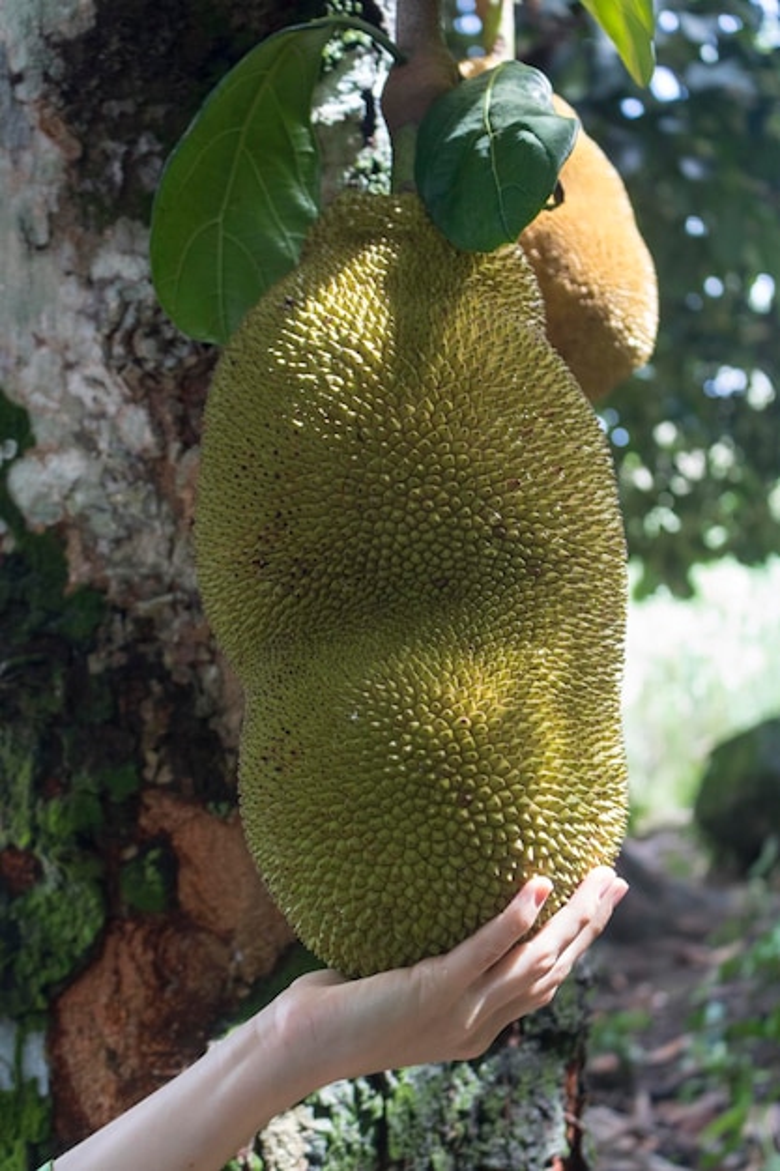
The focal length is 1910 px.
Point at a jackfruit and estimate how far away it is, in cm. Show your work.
Pixel: (414, 592)
Edges: (386, 199), (436, 951)
Size in the image = sqrt((436 - 386)**2 + (951 - 199)**2) = 754 px
Real size ~ 33.1 cm
Distance from the camera = focal length * real size / size in the image = 1910 * 33.1 / 754 = 83.8 cm
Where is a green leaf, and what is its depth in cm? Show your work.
Pixel: (244, 182)
Edges: (184, 332), (311, 21)
Size in the image = sqrt((311 - 184)**2 + (332 - 21)**2) = 336 px
Real size ~ 16.7 cm
Distance from the camera = focal length * real size / size in the image = 1910 * 16.7 / 336 = 94.9 cm
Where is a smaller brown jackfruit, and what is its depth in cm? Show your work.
Pixel: (592, 266)
Edges: (498, 60), (618, 382)
Size in the image = sqrt((618 - 498)**2 + (382 - 60)**2) = 344 px
Real size ~ 18.6 cm
Distance from the camera = focal length * real size / size in the image = 1910 * 18.6 / 344 = 103.3 cm
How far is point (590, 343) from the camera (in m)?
1.037
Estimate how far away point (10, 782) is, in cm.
96.1
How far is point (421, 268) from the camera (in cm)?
90.3
